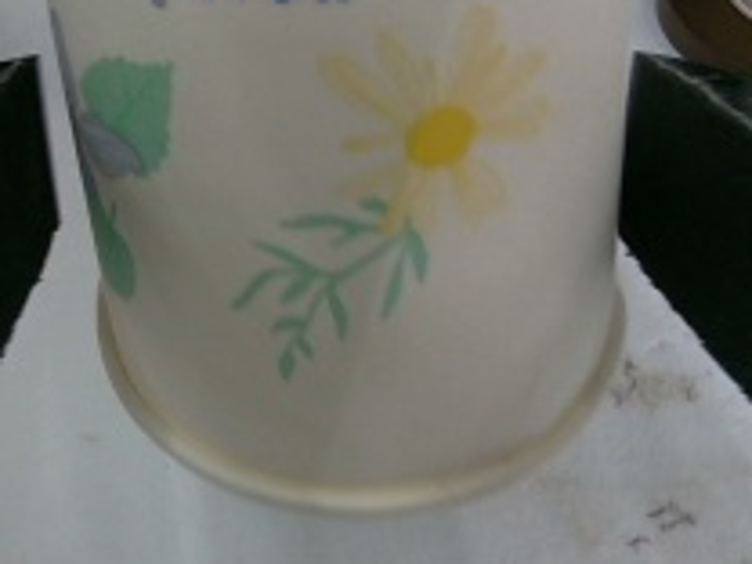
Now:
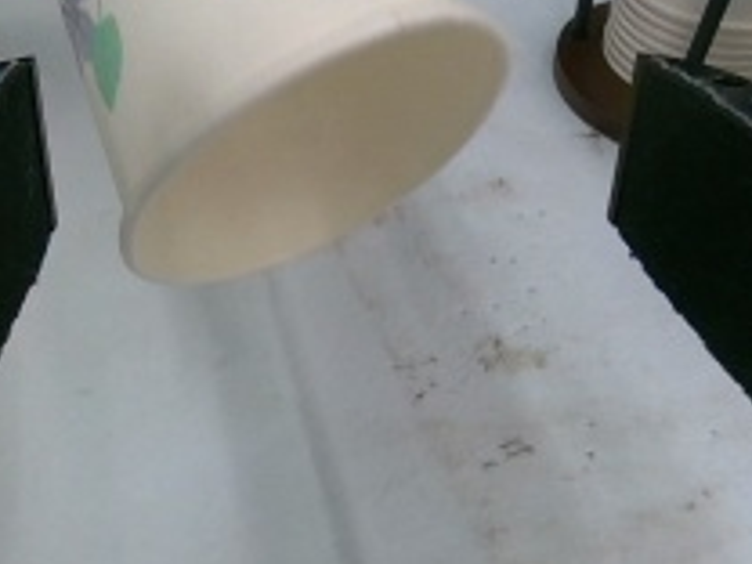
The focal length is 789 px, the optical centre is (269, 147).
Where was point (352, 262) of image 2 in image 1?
hidden
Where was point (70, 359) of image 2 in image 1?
[71, 394]
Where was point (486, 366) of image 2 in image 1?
[617, 399]
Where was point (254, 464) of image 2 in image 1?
[318, 541]
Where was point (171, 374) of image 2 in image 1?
hidden
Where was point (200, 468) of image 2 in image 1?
[245, 546]
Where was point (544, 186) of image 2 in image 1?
hidden
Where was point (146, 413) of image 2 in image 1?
[171, 469]
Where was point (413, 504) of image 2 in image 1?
out of view
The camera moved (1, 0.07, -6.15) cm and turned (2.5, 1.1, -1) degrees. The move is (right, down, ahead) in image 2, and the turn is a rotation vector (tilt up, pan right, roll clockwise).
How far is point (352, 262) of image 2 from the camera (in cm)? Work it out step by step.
Match in image 1: hidden, so can't triangulate
Estimated depth ≈ 27.9 cm
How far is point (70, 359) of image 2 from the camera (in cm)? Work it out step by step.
Match in image 1: (71, 394)
Lens distortion: small
Without the rotation = (71, 394) rotated by (-2.5, -1.1, 1) degrees = (47, 430)
Parallax in y = 430 − 359 = 71 px
Pixels from centre = 430 − 147 = 283 px
Depth = (focal length × move down − pixels from centre × move ahead) / parallax = (789 × 0.07 − 283 × (-6.15)) / 71 = (55.23 − (-1740.45)) / 71 = 1795.68 / 71 = 25.3 cm
